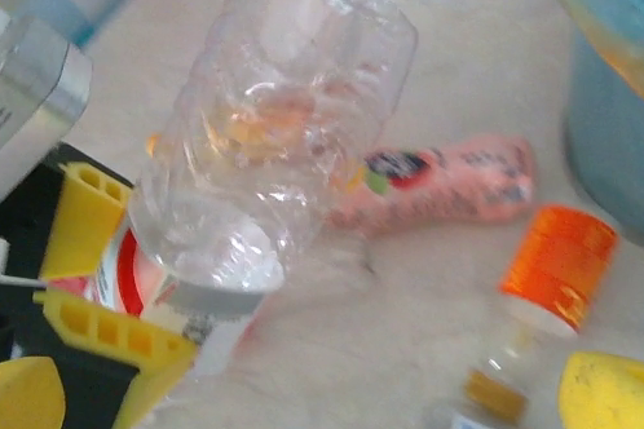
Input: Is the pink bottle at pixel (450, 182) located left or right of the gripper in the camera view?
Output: right
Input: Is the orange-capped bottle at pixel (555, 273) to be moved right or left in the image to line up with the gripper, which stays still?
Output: left
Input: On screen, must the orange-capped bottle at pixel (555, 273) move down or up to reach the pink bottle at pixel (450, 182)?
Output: up
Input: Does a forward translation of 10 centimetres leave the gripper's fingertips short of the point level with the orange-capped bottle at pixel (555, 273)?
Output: yes
